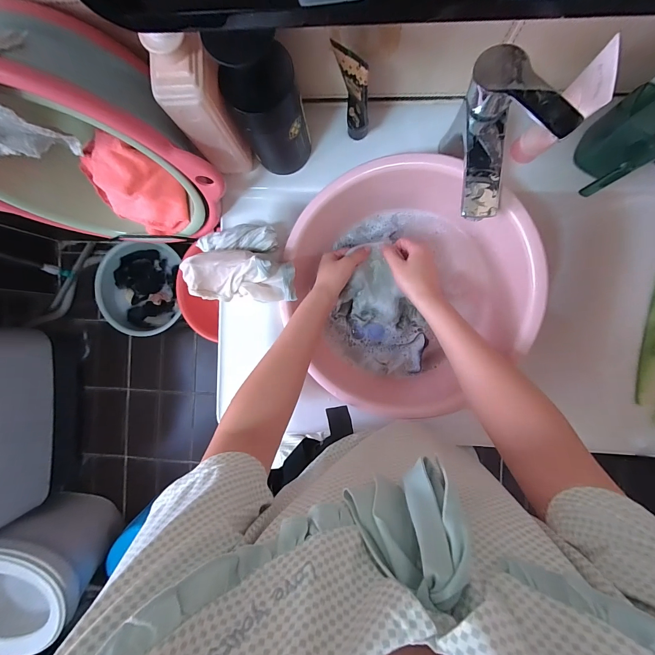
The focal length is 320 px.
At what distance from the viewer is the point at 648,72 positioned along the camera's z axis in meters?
0.357

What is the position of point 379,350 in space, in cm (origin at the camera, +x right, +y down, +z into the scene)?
(8.8, 4.0, 53.8)

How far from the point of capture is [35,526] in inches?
52.75

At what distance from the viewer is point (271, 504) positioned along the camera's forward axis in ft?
0.942

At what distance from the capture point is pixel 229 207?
0.502 m

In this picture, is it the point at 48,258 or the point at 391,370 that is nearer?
the point at 391,370

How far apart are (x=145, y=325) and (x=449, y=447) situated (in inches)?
54.82

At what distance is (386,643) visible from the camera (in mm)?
147

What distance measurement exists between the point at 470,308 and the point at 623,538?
36.0 cm

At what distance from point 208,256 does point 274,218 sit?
0.410ft

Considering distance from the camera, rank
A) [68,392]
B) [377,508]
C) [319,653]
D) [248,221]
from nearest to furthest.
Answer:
[319,653], [377,508], [248,221], [68,392]

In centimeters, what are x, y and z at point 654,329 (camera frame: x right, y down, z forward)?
(46.4, 0.3, 45.3)

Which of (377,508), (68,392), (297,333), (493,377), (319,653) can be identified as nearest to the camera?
(319,653)

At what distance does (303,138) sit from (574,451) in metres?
0.467

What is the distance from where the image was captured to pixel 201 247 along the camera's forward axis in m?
0.478

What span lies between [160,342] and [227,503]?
1397 mm

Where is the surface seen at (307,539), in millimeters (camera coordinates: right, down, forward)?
(-13, 136, 205)

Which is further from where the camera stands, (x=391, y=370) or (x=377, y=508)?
(x=391, y=370)

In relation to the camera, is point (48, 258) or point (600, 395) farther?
point (48, 258)

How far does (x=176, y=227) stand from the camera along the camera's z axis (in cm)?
54.5

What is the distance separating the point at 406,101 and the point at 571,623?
1.850 ft

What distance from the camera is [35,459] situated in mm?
1355

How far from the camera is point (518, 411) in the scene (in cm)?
32.4
